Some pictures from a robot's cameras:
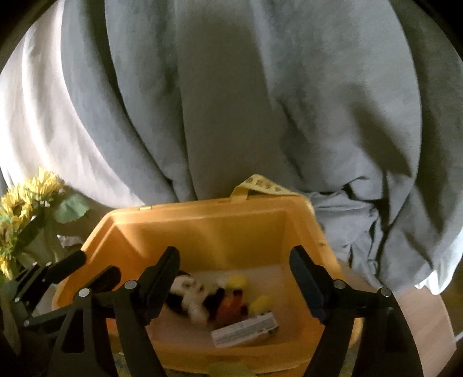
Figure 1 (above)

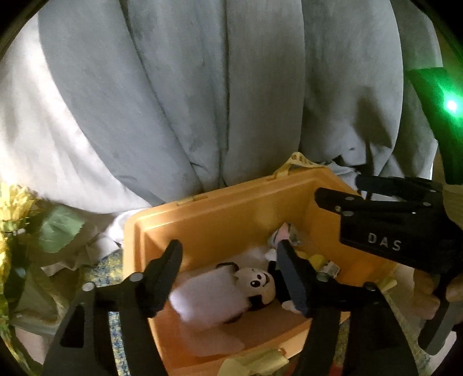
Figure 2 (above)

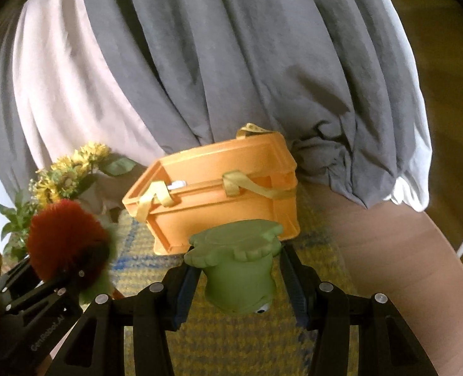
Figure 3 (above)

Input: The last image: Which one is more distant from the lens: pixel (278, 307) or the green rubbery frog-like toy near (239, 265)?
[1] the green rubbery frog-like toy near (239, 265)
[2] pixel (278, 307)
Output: 2
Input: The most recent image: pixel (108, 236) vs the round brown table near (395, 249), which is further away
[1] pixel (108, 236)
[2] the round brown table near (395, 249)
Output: 2
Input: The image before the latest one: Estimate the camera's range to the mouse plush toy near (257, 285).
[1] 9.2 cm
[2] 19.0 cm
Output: 2
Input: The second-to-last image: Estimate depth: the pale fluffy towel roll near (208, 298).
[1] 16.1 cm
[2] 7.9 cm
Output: 1
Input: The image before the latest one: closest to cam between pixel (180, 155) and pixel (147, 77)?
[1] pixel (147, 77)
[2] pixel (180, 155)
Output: 1
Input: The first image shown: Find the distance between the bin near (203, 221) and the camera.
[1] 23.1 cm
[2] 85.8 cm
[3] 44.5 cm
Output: 1
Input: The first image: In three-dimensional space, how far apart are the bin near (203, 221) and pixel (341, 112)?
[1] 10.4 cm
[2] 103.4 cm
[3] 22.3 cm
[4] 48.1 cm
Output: 3
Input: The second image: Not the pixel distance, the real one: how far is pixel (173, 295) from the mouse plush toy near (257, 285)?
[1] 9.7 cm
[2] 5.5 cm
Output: 1
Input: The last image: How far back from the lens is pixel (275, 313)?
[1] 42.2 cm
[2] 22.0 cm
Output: 2
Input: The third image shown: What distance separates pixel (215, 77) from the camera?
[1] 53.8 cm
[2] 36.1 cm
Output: 2
